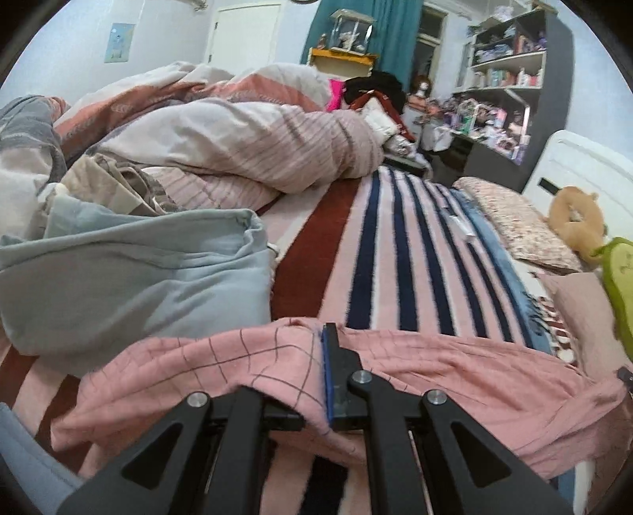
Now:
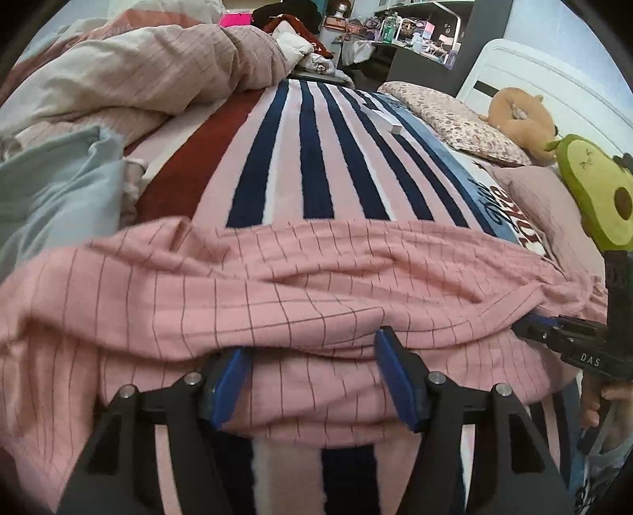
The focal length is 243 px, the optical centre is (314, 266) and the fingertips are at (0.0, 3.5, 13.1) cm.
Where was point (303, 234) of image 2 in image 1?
[399, 342]
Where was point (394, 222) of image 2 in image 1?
[458, 337]
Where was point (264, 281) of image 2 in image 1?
[381, 372]
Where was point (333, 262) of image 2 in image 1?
[417, 365]
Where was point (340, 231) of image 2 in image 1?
[422, 342]
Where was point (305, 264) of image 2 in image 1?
[401, 364]
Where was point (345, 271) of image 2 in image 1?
[423, 372]
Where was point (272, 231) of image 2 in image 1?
[379, 336]
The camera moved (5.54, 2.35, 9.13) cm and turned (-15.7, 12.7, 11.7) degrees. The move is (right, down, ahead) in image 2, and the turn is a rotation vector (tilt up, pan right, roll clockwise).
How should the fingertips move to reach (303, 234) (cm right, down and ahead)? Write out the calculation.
Same point in image 1: (399, 342)
Lens distortion: too large to triangulate
Estimated depth: about 19.7 cm
Right of the camera = (x - centre x) * depth / focal length = (303 - 314) * 19.7 / 243 = -0.9 cm
Down from the camera = (y - centre y) * depth / focal length = (234 - 266) * 19.7 / 243 = -2.6 cm
Offset = (right, down, depth) - fingertips = (-0.9, -2.6, 19.7) - (0.0, 3.5, 13.1) = (-0.9, -6.1, 6.6) cm
Between the fingers? no
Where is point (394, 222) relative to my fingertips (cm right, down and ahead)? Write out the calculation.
Same point in image 1: (458, 337)
Lens distortion: too large to triangulate
Estimated depth: about 23.7 cm
Right of the camera: about 8.2 cm
Down from the camera: about -4.5 cm
Offset = (right, down, depth) - fingertips = (8.2, -4.5, 23.7) - (0.0, 3.5, 13.1) = (8.2, -8.0, 10.6) cm
Between the fingers? no
